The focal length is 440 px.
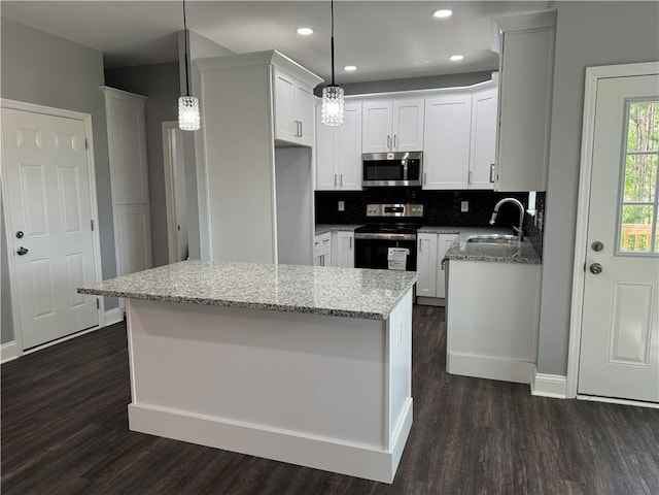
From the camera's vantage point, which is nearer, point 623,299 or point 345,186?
point 623,299

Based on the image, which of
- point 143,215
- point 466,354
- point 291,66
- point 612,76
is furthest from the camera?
point 143,215

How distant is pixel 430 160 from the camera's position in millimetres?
5176

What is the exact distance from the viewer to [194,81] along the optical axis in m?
3.89

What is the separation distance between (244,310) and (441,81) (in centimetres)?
420

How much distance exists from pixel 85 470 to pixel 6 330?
6.79ft

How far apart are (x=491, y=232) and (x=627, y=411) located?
2640mm

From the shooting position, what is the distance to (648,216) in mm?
2641

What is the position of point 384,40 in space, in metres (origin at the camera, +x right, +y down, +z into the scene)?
(0.50, -1.87, 4.03)

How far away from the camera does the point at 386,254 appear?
5.24 metres

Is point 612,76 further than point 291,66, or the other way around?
point 291,66

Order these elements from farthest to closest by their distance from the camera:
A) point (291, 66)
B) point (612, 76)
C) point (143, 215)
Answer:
1. point (143, 215)
2. point (291, 66)
3. point (612, 76)

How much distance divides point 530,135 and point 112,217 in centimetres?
396

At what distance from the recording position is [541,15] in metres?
2.77

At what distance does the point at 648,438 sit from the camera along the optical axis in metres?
2.42

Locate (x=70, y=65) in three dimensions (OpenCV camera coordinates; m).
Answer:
(-2.37, -1.66, 4.07)

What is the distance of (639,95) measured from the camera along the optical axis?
2.57 m

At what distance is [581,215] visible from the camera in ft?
8.92

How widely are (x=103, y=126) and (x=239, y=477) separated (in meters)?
3.75

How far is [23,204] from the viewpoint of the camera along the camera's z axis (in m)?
3.71

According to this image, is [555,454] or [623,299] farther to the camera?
[623,299]

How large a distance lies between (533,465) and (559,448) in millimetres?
249

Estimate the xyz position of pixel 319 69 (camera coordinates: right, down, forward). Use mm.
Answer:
(-111, -2017, 5043)
